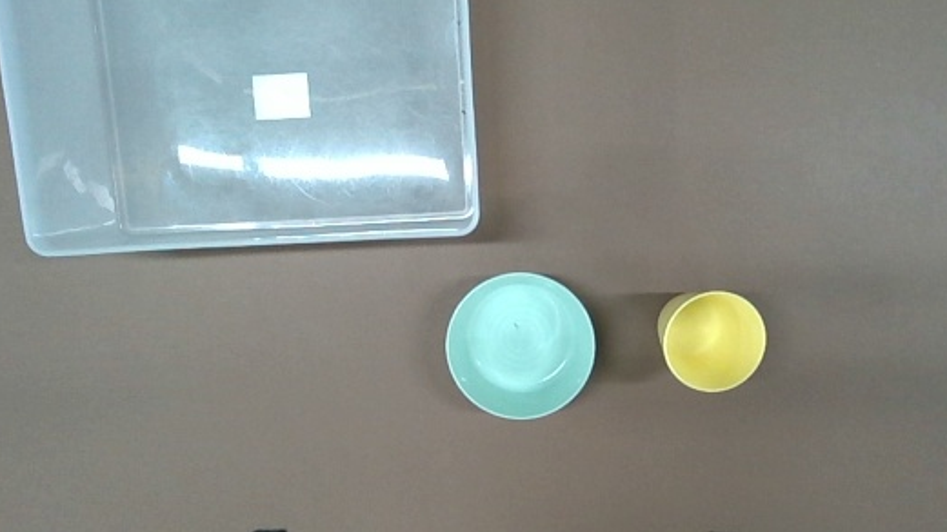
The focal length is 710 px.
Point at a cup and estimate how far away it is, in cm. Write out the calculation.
Location: (713, 342)
Edges: (711, 291), (711, 393)
Size in pixels = 393 - 291 = 102 px
True size ≈ 8.5 cm
Distance = focal length × true size / size in pixels = 710 × 8.5 / 102 = 59.2 cm
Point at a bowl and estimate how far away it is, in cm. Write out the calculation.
Location: (520, 345)
Edges: (446, 345), (597, 345)
Size in pixels = 597 - 446 = 151 px
True size ≈ 12.4 cm
Distance = focal length × true size / size in pixels = 710 × 12.4 / 151 = 58.3 cm
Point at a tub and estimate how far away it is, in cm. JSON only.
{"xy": [57, 213], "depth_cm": 52.0}
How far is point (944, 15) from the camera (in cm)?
57.7
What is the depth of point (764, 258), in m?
0.60
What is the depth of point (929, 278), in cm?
60.7
